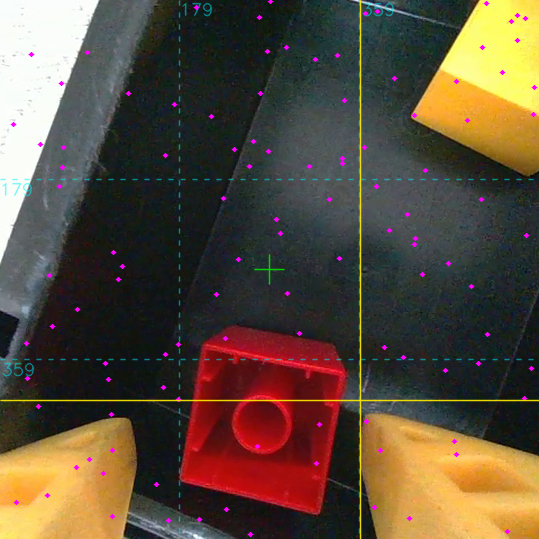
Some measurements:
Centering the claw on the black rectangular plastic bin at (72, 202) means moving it 0.03 m left and 0.05 m up.
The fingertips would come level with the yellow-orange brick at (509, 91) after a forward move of 0.04 m.
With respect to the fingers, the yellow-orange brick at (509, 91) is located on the right.
